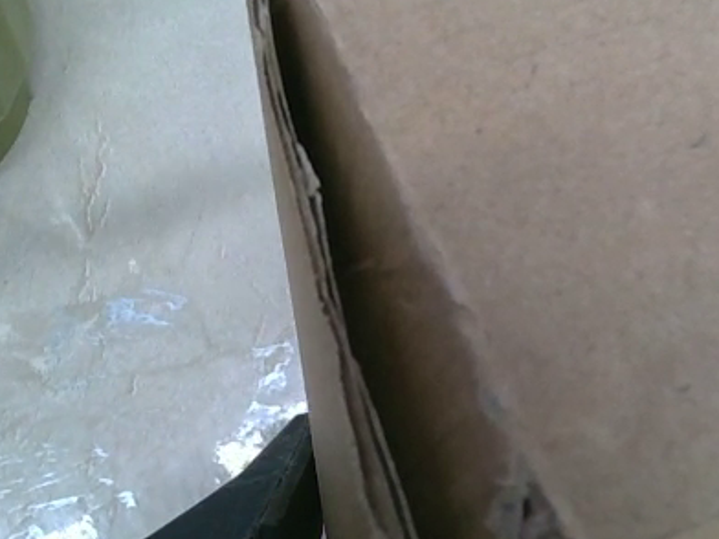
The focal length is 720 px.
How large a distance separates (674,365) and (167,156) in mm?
214

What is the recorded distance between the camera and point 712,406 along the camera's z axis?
2.39 inches

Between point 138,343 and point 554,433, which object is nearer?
point 554,433

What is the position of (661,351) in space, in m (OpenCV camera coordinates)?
(0.027, 0.007, 0.063)

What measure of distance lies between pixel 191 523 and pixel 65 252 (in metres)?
0.166

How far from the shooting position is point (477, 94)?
0.250 feet

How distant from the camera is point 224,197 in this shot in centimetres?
24.7

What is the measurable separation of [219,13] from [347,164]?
212 millimetres

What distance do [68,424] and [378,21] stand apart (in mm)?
179

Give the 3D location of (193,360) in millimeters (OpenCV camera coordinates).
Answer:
(-52, 29, 228)

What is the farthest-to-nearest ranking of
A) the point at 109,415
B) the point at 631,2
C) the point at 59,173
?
1. the point at 59,173
2. the point at 109,415
3. the point at 631,2

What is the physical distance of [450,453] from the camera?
0.071 metres

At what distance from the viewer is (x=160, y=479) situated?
21.5 centimetres

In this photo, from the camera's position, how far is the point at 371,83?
7.6 cm

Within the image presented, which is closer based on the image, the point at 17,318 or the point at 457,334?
the point at 457,334

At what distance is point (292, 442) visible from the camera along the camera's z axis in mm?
126

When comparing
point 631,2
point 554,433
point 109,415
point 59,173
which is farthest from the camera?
point 59,173

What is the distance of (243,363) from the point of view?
0.753ft

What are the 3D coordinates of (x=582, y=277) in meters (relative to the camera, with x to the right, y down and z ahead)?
(0.021, 0.001, 0.066)

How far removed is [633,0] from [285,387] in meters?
0.171

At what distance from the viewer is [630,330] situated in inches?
2.50

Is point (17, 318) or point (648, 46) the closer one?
point (648, 46)

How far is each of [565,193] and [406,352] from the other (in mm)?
23
